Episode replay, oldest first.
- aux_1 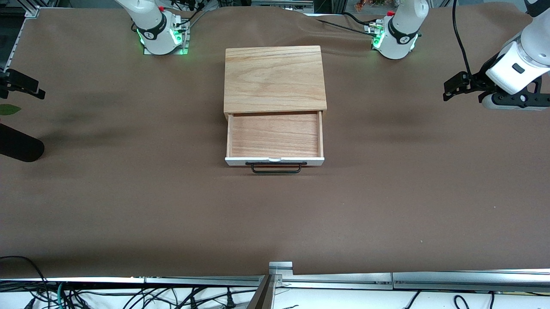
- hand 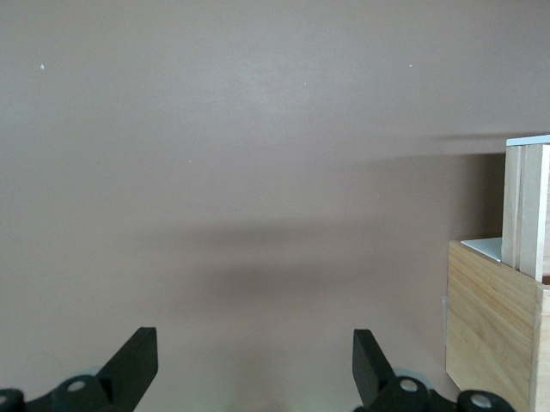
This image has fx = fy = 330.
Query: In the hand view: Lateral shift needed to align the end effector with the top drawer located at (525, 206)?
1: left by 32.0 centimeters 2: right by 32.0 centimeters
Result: 2: right by 32.0 centimeters
